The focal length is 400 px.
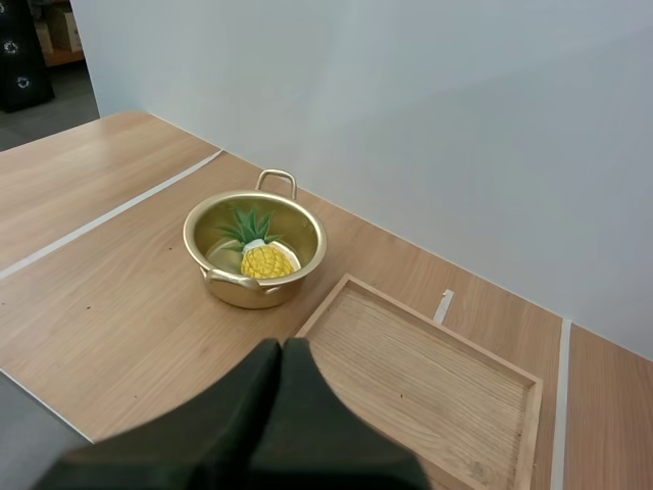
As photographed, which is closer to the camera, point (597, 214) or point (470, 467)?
point (470, 467)

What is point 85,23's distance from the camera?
0.700 meters

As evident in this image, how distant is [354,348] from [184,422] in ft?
1.293

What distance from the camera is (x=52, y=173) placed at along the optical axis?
22.63 inches

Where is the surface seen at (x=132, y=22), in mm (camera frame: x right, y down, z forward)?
(-325, -373, 646)

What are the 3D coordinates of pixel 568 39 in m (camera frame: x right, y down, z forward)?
(0.238, -0.208, 0.389)

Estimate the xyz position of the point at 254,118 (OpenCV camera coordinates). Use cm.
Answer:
(-12.0, -20.9, 63.6)

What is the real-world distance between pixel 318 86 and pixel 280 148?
5.18 inches

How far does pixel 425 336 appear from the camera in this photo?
47.8 centimetres

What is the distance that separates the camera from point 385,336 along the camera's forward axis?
18.39 inches

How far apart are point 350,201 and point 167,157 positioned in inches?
12.38

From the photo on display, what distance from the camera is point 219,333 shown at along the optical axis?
437 millimetres

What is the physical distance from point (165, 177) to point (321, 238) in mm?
304

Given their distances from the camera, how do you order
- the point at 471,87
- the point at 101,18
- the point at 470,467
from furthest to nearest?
the point at 101,18 → the point at 471,87 → the point at 470,467

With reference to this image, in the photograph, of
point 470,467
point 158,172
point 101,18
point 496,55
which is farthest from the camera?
point 101,18

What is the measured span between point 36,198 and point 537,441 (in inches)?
26.96

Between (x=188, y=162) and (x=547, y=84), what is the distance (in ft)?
1.728

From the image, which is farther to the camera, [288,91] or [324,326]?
[288,91]

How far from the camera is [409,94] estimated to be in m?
0.494

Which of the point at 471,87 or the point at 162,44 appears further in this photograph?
the point at 162,44

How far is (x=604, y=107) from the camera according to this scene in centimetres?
40.6

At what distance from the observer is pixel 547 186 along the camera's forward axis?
0.475m

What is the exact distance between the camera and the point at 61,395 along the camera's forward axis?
35.7 centimetres
